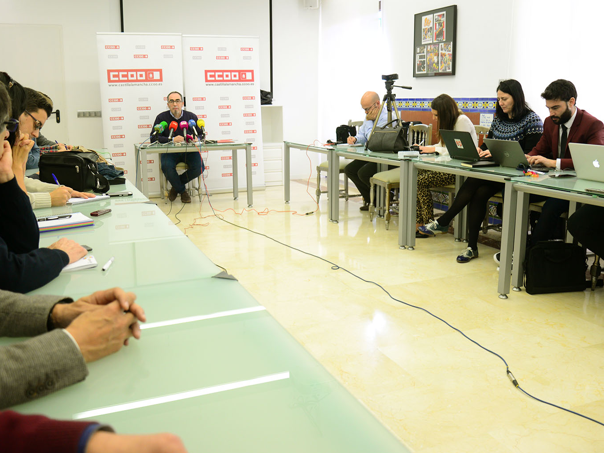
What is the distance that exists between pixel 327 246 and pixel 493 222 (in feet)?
5.84

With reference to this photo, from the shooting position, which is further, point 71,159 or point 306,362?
point 71,159

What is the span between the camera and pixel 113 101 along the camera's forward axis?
711 centimetres

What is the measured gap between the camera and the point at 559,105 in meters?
3.69

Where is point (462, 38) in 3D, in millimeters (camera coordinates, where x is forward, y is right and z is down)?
(5574, 1586, -1854)

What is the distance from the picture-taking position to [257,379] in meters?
0.93

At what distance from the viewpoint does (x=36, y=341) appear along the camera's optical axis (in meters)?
0.89

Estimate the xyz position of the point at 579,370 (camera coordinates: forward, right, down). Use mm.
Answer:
(2346, 1169, 607)

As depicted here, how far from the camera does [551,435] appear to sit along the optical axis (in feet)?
6.16

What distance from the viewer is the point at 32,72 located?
297 inches

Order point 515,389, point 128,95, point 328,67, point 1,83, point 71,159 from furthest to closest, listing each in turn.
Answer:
point 328,67 → point 128,95 → point 71,159 → point 515,389 → point 1,83

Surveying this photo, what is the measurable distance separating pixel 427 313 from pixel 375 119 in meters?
3.31

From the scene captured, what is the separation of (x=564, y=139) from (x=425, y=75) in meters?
2.67

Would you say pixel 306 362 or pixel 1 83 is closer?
pixel 306 362

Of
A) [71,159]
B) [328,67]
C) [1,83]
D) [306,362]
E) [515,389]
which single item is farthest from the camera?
[328,67]

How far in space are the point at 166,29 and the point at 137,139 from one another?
5.97 ft

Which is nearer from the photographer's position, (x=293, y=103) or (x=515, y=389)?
(x=515, y=389)

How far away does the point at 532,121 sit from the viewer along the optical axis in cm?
416

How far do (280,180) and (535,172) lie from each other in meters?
5.37

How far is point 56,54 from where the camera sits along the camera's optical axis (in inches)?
298

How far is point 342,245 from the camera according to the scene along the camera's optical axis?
459 centimetres

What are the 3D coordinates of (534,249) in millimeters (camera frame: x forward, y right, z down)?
(3260, 1351, 131)

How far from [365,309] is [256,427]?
2.36 metres
